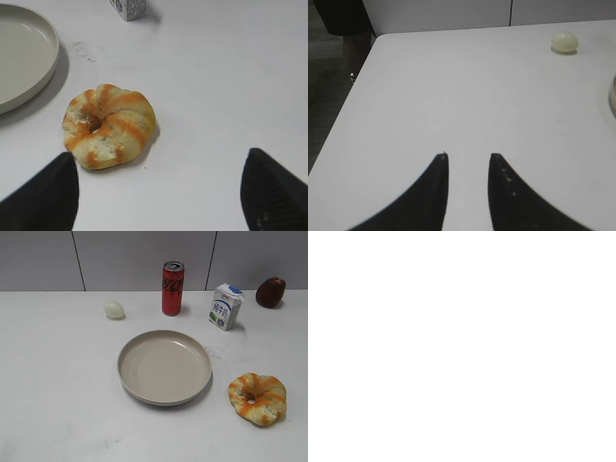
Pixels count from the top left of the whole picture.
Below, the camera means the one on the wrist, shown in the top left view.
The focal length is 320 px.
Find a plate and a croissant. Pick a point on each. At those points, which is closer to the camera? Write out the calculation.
Plate: at (40, 30), depth ≈ 47.1 cm
Croissant: at (110, 126), depth ≈ 33.6 cm
Depths: 33.6 < 47.1
Closer: croissant
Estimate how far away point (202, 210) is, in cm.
32.5
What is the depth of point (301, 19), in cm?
52.9
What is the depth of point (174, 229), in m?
0.313
